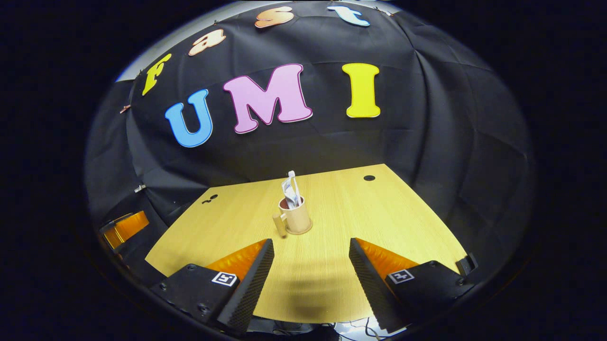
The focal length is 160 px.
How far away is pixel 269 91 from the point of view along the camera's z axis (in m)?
0.54

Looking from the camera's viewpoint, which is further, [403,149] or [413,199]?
[403,149]

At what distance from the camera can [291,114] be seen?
60.9 cm

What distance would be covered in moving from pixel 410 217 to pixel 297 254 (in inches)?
14.69

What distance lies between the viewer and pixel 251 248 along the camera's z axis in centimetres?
12.3

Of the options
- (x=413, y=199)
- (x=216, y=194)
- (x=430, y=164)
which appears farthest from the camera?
(x=216, y=194)

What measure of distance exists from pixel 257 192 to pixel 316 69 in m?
0.72

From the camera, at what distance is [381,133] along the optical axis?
670mm

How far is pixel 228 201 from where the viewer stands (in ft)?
2.35

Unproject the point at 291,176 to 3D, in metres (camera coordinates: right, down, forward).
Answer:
(-0.038, 0.003, 0.449)

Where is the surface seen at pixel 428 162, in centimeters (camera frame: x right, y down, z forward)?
(67.2, -7.8, 61.9)

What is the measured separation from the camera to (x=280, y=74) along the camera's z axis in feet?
1.63

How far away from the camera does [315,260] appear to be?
0.33 meters

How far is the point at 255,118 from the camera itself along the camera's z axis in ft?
1.98

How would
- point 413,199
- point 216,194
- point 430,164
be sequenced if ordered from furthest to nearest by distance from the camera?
point 216,194
point 430,164
point 413,199

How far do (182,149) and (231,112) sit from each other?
401 mm

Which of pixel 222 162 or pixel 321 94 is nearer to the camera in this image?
pixel 321 94

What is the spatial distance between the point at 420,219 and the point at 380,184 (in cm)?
26.9

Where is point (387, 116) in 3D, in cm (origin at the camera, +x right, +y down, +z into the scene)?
(40.5, -32.5, 61.3)

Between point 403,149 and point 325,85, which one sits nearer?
point 325,85

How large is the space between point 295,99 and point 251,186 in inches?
22.66

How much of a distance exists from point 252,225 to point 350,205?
36.5 centimetres

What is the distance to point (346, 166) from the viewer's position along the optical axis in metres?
0.79
